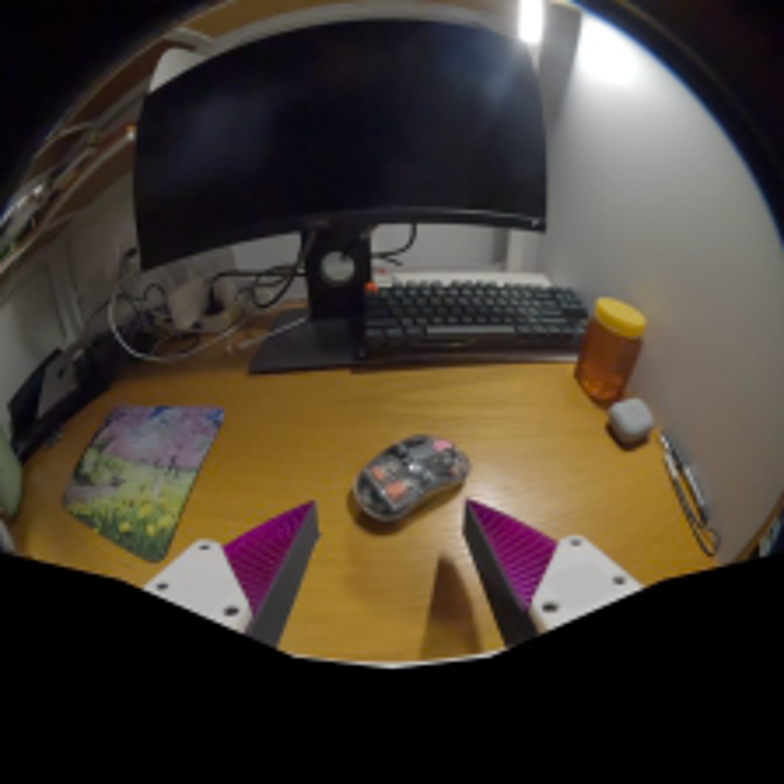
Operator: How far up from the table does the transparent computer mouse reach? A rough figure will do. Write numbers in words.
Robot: Three centimetres.
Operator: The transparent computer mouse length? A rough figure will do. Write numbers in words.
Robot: Nine centimetres.
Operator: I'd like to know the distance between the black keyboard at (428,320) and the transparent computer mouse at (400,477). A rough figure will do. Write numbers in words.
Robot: Twenty-two centimetres.
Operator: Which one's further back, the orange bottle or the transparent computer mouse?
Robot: The orange bottle.
